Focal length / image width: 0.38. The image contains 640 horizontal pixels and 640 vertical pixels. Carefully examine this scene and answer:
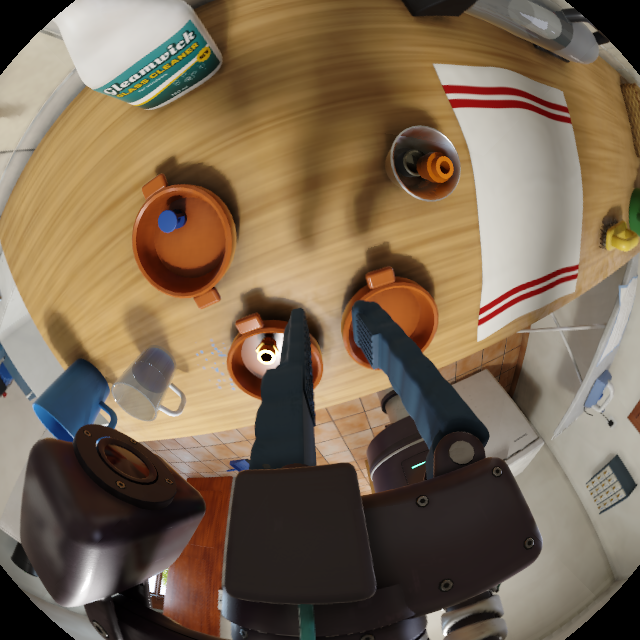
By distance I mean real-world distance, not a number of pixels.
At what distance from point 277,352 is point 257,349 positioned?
0.080 ft

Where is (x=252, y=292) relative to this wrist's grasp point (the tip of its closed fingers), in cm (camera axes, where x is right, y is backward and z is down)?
(-6.8, -6.9, -3.7)

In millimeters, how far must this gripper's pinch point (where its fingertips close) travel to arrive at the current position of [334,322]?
101

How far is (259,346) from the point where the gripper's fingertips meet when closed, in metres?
0.103

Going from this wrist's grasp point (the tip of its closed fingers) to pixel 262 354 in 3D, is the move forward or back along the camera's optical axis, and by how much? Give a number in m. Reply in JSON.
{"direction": "forward", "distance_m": 0.083}

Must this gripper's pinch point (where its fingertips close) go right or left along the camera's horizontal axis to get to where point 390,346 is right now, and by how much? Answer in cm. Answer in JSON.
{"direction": "right", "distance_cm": 5.2}

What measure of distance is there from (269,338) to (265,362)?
0.031 m

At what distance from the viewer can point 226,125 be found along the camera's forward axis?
18.0 cm

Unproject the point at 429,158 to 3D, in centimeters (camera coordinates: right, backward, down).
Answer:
(10.0, -17.1, -14.7)

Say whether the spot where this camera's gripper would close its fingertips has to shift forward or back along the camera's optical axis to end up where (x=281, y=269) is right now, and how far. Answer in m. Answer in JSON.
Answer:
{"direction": "forward", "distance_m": 0.059}

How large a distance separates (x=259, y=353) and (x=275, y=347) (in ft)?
0.069

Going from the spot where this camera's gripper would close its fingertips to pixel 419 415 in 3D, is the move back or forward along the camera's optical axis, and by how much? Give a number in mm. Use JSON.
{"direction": "back", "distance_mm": 92}

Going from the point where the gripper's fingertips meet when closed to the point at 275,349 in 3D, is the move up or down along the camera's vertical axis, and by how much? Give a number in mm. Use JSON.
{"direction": "down", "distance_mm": 31}

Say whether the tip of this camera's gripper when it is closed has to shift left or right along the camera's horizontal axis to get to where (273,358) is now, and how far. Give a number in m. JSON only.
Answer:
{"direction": "left", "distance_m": 0.044}

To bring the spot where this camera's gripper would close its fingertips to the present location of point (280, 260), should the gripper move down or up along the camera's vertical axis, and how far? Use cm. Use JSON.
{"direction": "up", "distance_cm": 7.0}

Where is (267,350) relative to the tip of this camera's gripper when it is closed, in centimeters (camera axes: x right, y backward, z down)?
(-5.0, -6.9, 3.0)

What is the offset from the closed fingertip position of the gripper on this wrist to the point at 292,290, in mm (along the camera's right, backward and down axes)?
(-21, -72, -38)

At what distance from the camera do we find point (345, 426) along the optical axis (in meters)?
1.835

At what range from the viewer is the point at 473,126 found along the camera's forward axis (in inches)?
7.21

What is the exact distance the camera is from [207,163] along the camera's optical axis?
0.198m
